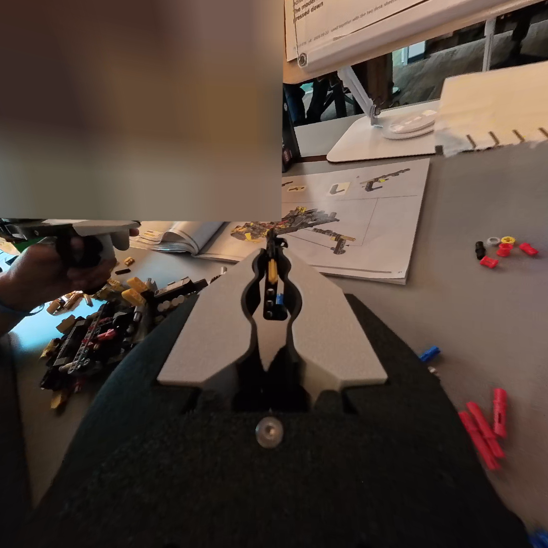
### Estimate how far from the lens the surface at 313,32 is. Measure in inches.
About 10.5 in.

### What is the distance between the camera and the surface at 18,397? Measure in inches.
Its depth is about 10.5 in.

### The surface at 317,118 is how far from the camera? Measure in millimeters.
The camera is 2232 mm from the surface at 317,118.

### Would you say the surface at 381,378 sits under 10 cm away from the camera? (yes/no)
yes

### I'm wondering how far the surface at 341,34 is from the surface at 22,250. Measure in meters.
roughly 0.709 m

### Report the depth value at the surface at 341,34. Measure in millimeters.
250 mm from the camera.

